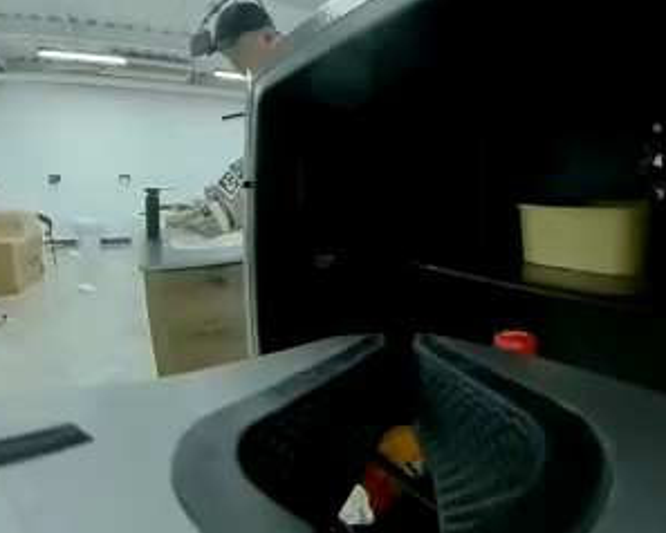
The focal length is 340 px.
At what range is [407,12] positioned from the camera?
11.2cm

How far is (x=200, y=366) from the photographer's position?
0.94m

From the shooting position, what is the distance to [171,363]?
2.936 ft

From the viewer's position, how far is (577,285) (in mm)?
176

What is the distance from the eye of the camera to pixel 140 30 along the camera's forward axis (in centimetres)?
365.8

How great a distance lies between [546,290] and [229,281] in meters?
0.85

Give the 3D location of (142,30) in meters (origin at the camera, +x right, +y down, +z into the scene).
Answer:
(-2.784, -2.975, 3.666)

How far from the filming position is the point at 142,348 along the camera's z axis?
2.14 metres

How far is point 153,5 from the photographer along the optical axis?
302.6cm

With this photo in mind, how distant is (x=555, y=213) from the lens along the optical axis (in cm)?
20.4

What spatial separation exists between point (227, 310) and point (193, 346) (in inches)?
5.09

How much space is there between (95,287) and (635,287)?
163.73 inches

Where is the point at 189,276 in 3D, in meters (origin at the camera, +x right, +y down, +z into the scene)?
(-0.364, 0.036, 0.870)

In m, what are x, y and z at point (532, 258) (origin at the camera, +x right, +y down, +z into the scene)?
(0.152, 0.001, 0.235)

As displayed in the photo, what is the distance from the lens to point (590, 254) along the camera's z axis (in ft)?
0.62
